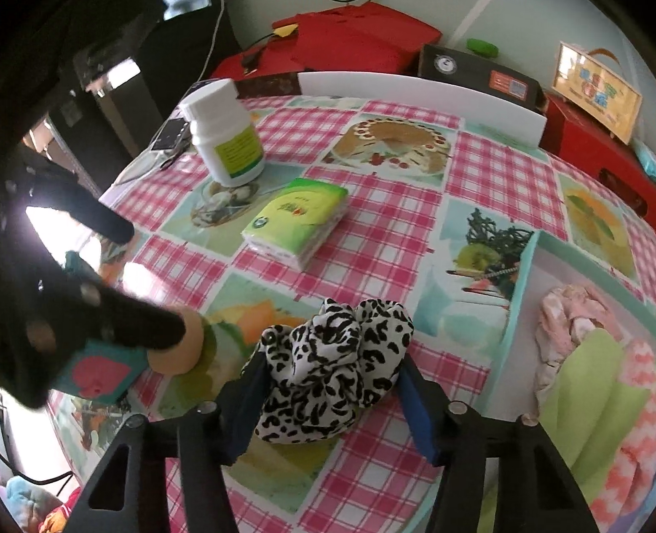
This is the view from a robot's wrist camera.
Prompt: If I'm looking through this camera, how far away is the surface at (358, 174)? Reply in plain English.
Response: Roughly 0.214 m from the viewpoint.

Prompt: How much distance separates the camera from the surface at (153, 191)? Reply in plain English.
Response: Close to 0.263 m.

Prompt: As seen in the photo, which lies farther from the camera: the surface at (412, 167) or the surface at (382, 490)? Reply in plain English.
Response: The surface at (412, 167) sits farther back.

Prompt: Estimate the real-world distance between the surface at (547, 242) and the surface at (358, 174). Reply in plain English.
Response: About 0.159 m, straight-line.

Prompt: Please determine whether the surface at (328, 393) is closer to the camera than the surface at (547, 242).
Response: yes

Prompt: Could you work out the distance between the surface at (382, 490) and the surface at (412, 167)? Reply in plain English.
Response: approx 0.236 m

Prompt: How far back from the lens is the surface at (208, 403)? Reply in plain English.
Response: Estimated at 0.070 m.

